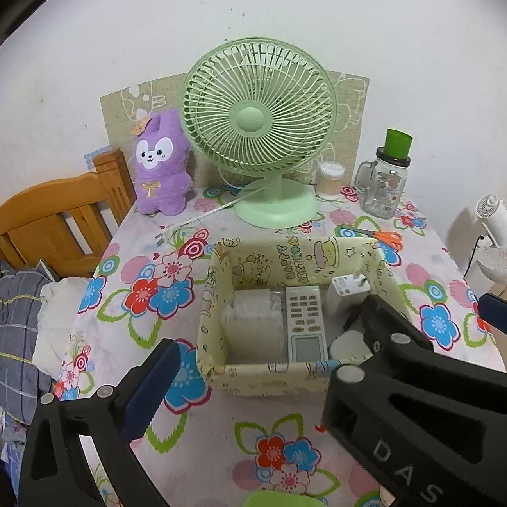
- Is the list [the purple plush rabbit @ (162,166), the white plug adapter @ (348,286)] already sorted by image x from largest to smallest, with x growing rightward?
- no
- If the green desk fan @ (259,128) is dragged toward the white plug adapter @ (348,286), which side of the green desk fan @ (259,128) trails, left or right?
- left
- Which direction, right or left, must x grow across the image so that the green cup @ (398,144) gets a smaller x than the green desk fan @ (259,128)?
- left
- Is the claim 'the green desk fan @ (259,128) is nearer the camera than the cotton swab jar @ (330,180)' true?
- yes
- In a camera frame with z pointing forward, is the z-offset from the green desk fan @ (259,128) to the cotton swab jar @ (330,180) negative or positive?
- positive
